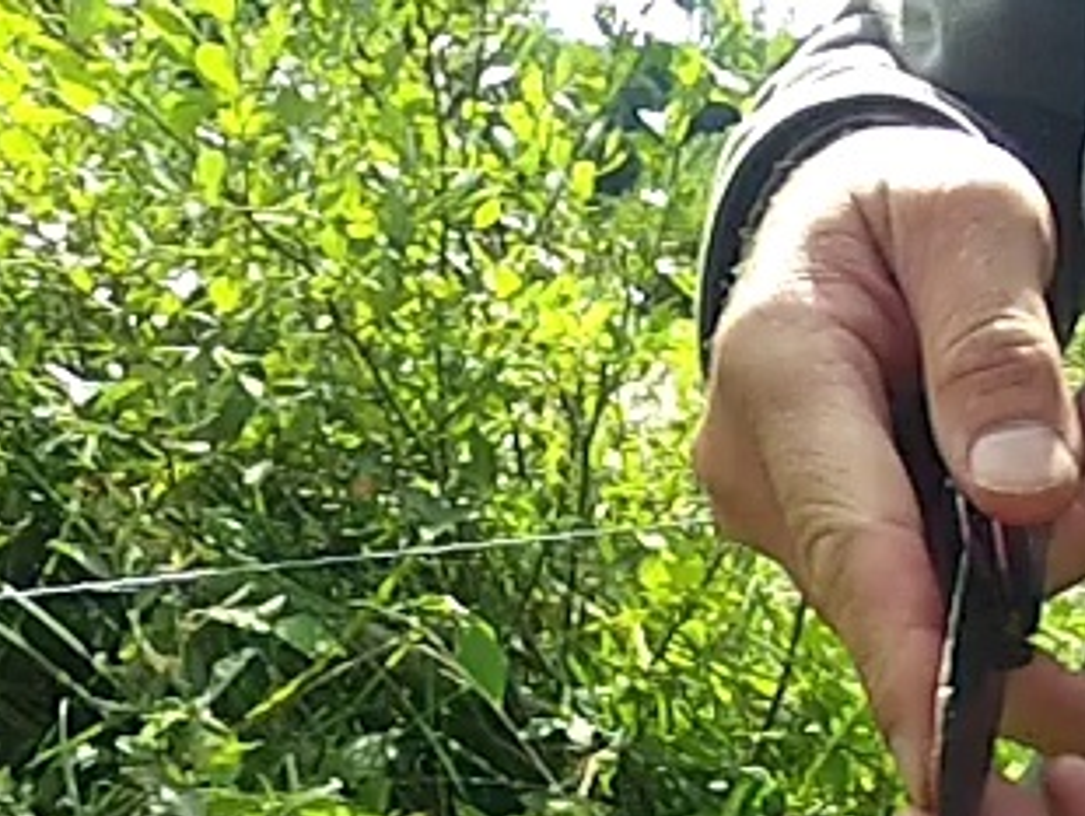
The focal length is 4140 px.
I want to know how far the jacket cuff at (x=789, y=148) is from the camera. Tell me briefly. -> 87.1 cm, roughly.
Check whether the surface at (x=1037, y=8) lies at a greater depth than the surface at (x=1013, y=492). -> Yes
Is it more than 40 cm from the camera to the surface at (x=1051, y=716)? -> Yes
